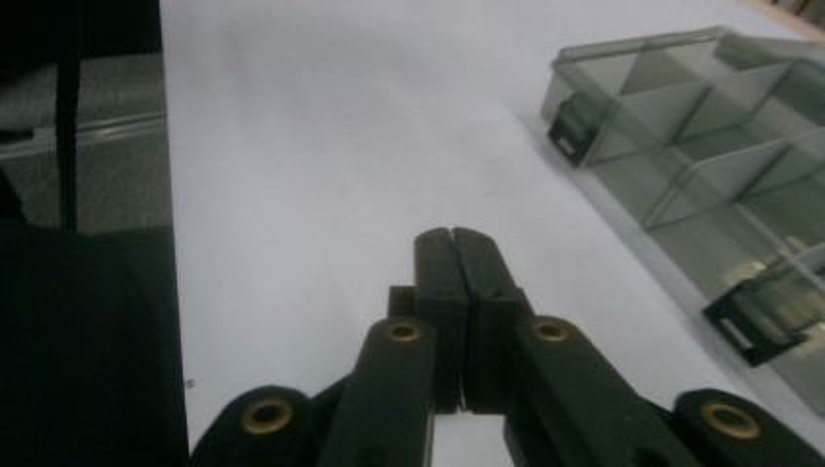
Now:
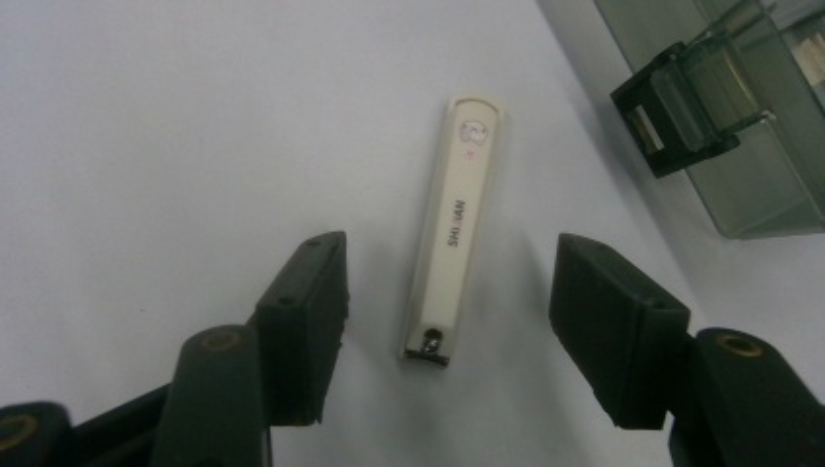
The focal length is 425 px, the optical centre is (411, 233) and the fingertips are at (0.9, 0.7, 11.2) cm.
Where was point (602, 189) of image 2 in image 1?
[713, 375]
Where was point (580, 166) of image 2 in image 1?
[692, 357]
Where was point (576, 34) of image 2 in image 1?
[664, 274]
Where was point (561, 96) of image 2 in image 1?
[666, 313]
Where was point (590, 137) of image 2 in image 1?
[694, 338]
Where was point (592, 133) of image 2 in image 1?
[694, 336]
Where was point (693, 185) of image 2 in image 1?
[780, 378]
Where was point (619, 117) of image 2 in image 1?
[710, 325]
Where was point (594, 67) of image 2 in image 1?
[682, 295]
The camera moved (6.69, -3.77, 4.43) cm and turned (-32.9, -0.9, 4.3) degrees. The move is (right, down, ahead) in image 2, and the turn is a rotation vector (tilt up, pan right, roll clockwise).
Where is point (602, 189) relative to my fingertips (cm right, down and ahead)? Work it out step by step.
In image 1: (713, 375)
Lens distortion: small
Without the rotation = (713, 375) rotated by (32.9, 0.9, -4.3) degrees = (722, 100)
Shift in x = 722 - 602 = 120 px
Pixels from centre = 722 - 411 = 311 px
Depth = (focal length · move right - pixels from centre · move ahead) / shift = (425 · 6.69 - 311 · 4.43) / 120 = (2843.25 - 1377.73) / 120 = 1465.52 / 120 = 12.2 cm
Right of the camera = (x - centre x) · depth / focal length = (602 - 411) · 12.2 / 425 = 5.5 cm
Down from the camera = (y - centre y) · depth / focal length = (189 - 233) · 12.2 / 425 = -1.3 cm
Offset = (right, down, depth) - fingertips = (5.5, -1.3, 12.2) - (0.9, 0.7, 11.2) = (4.6, -2.0, 1.0) cm
Between the fingers? maybe
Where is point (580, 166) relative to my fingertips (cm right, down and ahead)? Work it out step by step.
In image 1: (692, 357)
Lens distortion: small
Without the rotation = (692, 357) rotated by (32.9, 0.9, -4.3) degrees = (706, 83)
Shift in x = 706 - 580 = 126 px
Pixels from centre = 706 - 411 = 295 px
Depth = (focal length · move right - pixels from centre · move ahead) / shift = (425 · 6.69 - 295 · 4.43) / 126 = (2843.25 - 1306.85) / 126 = 1536.4 / 126 = 12.2 cm
Right of the camera = (x - centre x) · depth / focal length = (580 - 411) · 12.2 / 425 = 4.9 cm
Down from the camera = (y - centre y) · depth / focal length = (166 - 233) · 12.2 / 425 = -1.9 cm
Offset = (right, down, depth) - fingertips = (4.9, -1.9, 12.2) - (0.9, 0.7, 11.2) = (4.0, -2.6, 1.0) cm
Between the fingers? no
